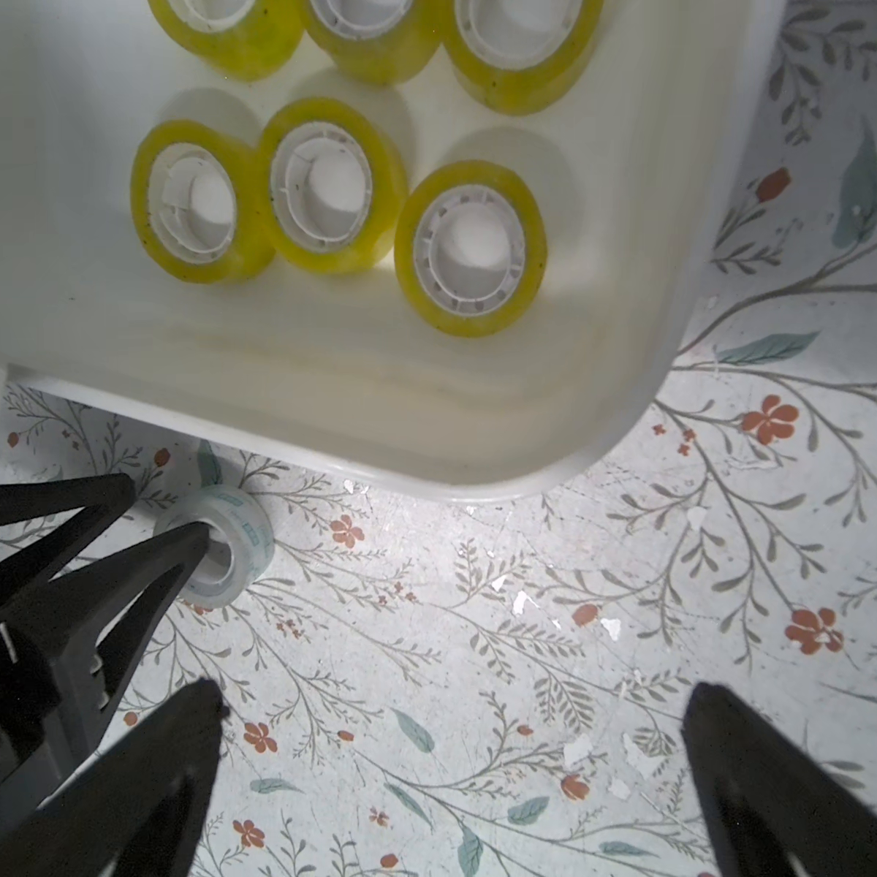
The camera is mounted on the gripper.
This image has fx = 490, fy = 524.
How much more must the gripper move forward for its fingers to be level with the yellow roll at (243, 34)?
Roughly 12.5cm ahead of the tips.

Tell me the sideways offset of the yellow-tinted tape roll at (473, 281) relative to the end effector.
Just about 0.3cm right.

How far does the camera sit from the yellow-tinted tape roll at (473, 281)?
17.1cm.

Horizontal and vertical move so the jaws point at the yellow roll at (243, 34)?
Needs 6.9cm left and 12.2cm up to point at the yellow roll at (243, 34).

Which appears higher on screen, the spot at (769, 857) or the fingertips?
The fingertips are higher in the image.

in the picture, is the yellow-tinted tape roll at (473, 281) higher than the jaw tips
Yes.

